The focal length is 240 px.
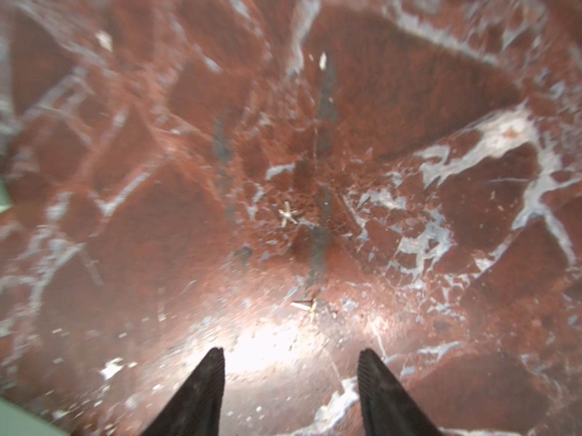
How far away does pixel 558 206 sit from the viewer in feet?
0.38

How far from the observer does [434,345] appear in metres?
0.13

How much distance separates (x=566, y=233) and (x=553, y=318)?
41 mm

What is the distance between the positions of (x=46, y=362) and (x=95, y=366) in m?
0.03

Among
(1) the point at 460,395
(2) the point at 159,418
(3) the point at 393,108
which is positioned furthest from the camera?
(1) the point at 460,395

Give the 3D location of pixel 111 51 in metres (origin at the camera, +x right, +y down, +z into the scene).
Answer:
(-0.085, -0.074, 0.116)

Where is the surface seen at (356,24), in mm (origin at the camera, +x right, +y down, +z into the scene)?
(29, -79, 108)

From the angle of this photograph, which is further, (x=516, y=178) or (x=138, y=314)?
(x=138, y=314)

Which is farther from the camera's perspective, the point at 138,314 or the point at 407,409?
the point at 138,314

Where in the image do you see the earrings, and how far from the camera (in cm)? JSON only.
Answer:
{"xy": [289, 218], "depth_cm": 12.3}

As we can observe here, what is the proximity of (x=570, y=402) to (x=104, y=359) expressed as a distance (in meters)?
0.26

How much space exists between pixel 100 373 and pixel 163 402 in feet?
0.13

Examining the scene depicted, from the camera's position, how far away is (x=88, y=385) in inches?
5.81

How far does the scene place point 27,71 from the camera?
120mm

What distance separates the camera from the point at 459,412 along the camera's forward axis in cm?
13.6

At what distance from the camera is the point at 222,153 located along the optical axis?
0.12 m

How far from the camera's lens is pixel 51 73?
11.9 centimetres

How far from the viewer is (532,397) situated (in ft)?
0.43
